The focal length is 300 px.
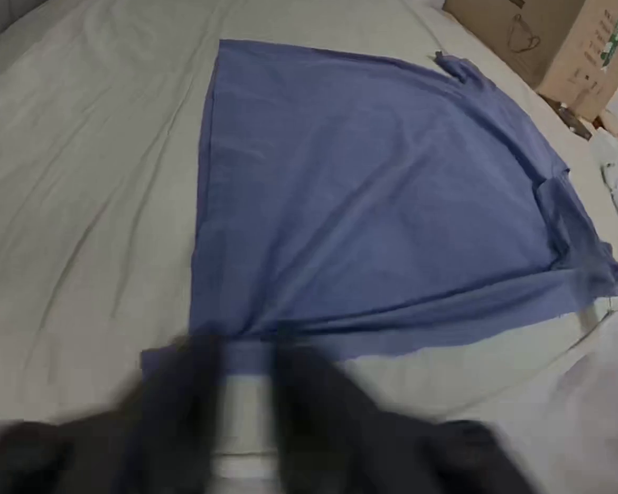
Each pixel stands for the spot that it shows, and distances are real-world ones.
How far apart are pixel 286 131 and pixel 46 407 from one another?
1.101ft

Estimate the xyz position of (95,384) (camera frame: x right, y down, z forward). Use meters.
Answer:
(-0.137, 0.102, 0.158)

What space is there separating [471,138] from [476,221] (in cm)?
16.2

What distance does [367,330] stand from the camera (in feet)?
0.742

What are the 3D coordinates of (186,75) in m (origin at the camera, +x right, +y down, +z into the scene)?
(-0.151, -0.220, 0.318)

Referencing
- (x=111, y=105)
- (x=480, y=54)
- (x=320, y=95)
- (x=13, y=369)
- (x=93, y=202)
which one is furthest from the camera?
(x=480, y=54)

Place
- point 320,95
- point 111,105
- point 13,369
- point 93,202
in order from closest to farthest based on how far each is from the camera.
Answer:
point 13,369, point 93,202, point 111,105, point 320,95

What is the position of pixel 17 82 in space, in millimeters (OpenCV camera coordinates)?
(-425, -235, 248)

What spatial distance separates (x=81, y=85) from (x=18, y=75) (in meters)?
0.163

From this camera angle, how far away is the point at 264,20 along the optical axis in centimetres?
44.4

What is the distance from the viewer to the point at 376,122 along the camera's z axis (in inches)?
13.79

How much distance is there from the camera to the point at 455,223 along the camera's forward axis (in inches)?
11.86

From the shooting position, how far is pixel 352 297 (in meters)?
0.235

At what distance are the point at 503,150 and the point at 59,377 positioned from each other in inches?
23.48

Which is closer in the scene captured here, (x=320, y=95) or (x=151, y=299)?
(x=151, y=299)

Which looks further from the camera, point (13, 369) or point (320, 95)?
point (320, 95)

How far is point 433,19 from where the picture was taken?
73.8 cm

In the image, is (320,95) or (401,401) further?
(320,95)

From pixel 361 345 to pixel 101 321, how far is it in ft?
0.625

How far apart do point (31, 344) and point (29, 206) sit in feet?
0.433

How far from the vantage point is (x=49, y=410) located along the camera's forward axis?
5.38 inches

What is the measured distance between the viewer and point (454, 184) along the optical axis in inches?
13.02

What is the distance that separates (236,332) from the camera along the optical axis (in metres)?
0.200
